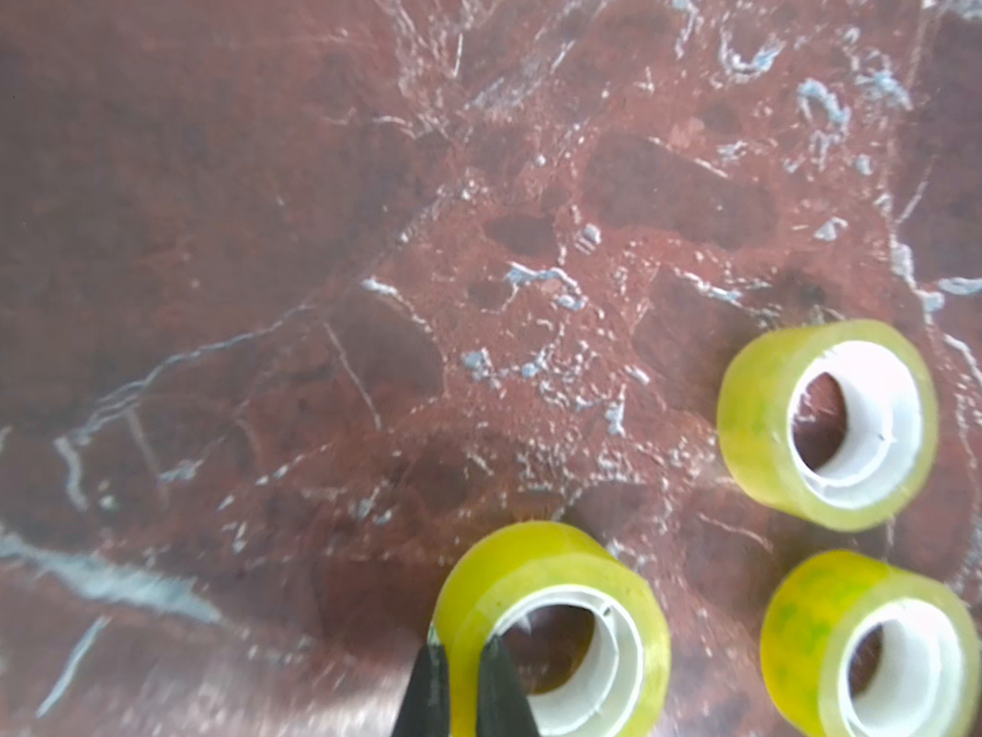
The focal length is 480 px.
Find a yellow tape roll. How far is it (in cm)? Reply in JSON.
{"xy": [846, 494], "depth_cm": 11.3}
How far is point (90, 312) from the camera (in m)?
0.101
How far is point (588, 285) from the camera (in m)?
0.118
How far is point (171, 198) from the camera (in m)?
0.103
